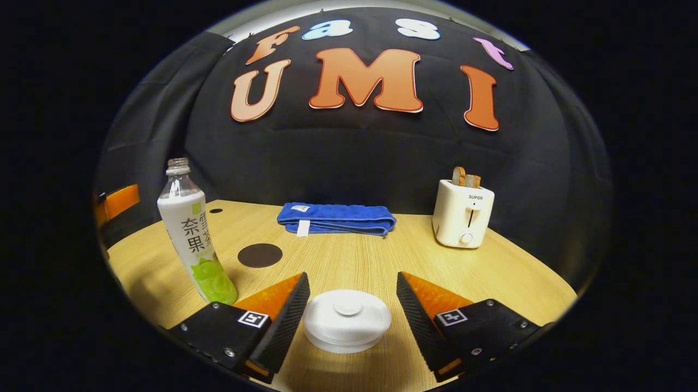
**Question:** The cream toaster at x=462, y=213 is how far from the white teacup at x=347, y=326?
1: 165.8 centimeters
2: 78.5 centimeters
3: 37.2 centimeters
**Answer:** 3

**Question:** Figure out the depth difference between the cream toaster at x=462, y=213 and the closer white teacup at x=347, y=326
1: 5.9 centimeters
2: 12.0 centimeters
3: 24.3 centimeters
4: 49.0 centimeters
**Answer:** 3

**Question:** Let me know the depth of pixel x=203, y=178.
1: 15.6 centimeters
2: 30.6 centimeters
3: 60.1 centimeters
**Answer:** 3

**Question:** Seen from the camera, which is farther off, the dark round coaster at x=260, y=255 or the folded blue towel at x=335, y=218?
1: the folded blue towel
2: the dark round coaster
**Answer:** 1

